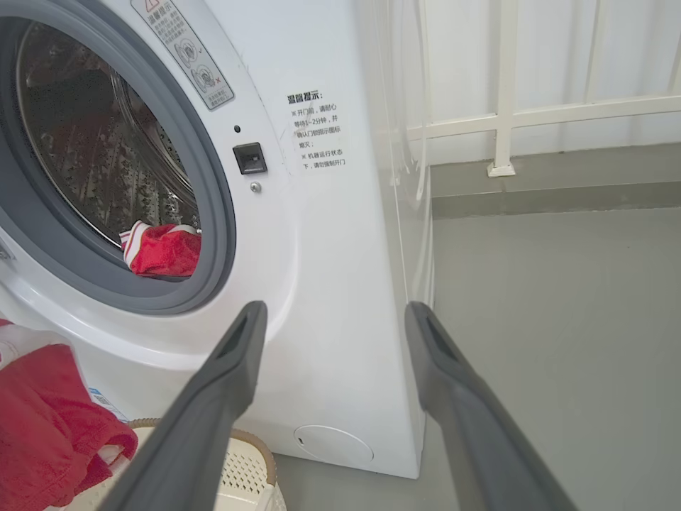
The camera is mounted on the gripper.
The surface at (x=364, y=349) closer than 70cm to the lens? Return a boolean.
True

